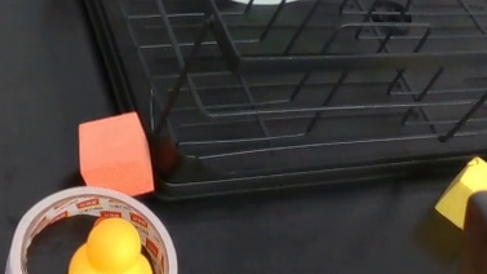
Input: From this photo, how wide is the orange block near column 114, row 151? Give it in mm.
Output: approx. 43 millimetres
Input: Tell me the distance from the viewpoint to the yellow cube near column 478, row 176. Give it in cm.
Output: approx. 59 centimetres
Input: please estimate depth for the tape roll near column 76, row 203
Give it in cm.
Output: approx. 47 centimetres
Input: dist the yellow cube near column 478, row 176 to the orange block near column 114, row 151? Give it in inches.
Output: approx. 11 inches
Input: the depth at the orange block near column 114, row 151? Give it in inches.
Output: approx. 19 inches
